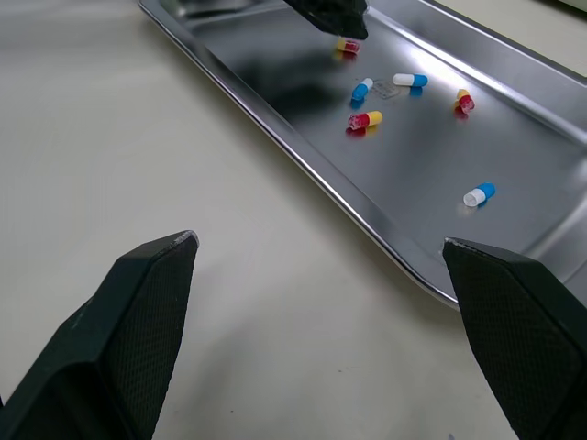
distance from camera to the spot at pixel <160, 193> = 15.5 cm
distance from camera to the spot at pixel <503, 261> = 7.5 cm
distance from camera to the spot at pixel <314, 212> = 15.9 cm
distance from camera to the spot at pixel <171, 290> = 8.2 cm
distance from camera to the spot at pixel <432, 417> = 11.2 cm
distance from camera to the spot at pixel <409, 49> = 27.4 cm
